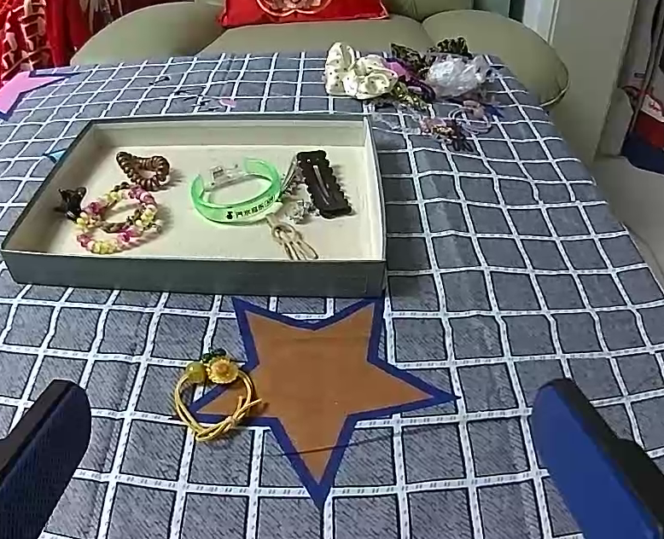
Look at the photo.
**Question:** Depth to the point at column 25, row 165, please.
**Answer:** 49.2 centimeters

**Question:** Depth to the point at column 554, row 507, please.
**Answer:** 25.3 centimeters

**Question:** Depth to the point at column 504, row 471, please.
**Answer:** 27.1 centimeters

